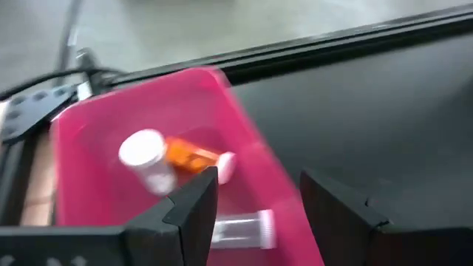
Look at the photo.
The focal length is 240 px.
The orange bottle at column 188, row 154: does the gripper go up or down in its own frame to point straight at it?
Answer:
Move the gripper down.
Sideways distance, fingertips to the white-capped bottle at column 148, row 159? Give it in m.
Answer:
For the white-capped bottle at column 148, row 159: 0.070 meters left.
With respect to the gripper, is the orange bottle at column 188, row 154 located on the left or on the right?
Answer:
Left!
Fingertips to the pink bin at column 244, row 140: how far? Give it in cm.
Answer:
About 7.5 centimeters from the pink bin at column 244, row 140.
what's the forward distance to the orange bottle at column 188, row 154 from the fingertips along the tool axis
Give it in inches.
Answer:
I'd say 3.7 inches.
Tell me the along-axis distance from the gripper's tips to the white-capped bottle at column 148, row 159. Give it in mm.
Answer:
It's 46 millimeters.
